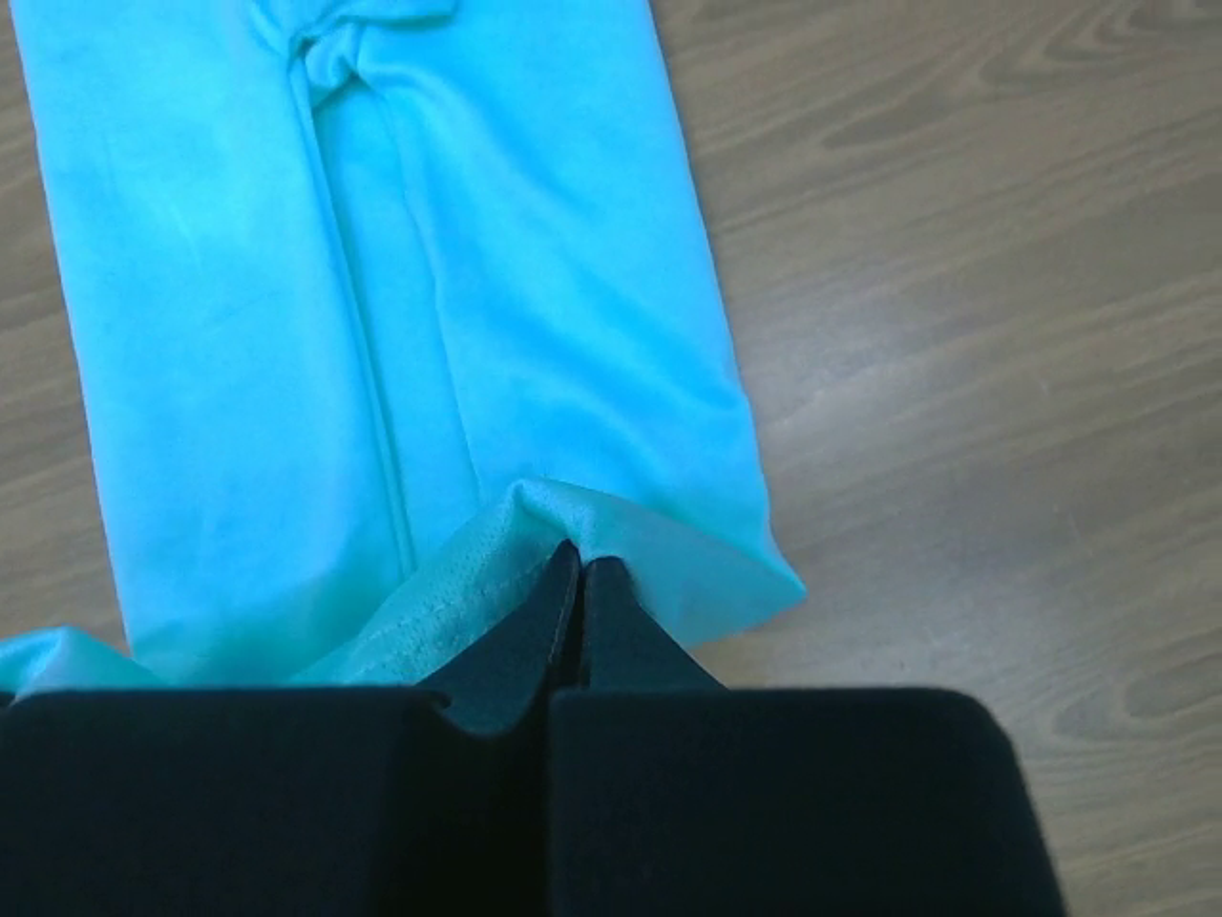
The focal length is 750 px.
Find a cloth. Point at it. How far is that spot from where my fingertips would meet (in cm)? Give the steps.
Where the fingertips would meet: pixel (585, 562), depth ≈ 14.9 cm
Cloth: pixel (401, 339), depth ≈ 26.3 cm
Forward = object depth − fingertip depth = 26.3 − 14.9 = 11.4 cm
Right of the fingertips ≈ -6.9 cm
Down from the fingertips ≈ -6.3 cm
Straight-line distance = √(forward² + right² + down²) = √(11.4² + (-6.9)² + (-6.3)²) = 14.7 cm
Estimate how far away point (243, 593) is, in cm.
25.6
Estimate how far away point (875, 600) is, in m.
0.252
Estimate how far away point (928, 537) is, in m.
0.252
